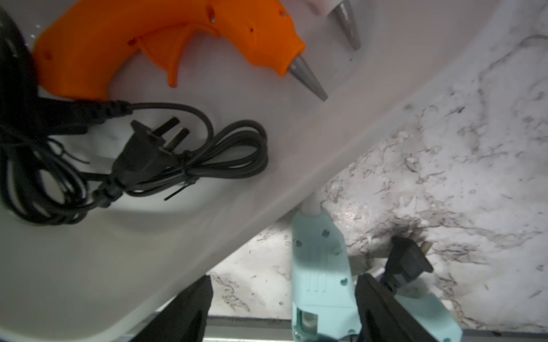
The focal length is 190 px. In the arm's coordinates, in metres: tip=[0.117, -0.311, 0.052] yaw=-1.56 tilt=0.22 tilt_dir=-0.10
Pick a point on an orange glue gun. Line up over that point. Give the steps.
Orange glue gun: at (103, 30)
Where the gripper would land: (278, 234)
Offset right in the image: about -0.081 m
Offset up in the image: about 0.112 m
Image right, in the arm's axes = (cos(yaw), sin(yaw)) = (cos(-1.56), sin(-1.56)) = (0.011, -1.000)
Image up, in the arm's axes = (-sin(yaw), cos(yaw)) = (1.000, 0.011)
Move = offset right * image right + offset up * image up = -0.081 * (0.011, -1.000) + 0.112 * (1.000, 0.011) = (0.111, 0.082) m
Goal = tip + move = (0.117, -0.311) + (0.111, 0.082) = (0.228, -0.229) m
Length of the move = sqrt(0.111^2 + 0.082^2) = 0.138 m
Already lined up (within 0.02 m)? 0.138 >= 0.02, so no
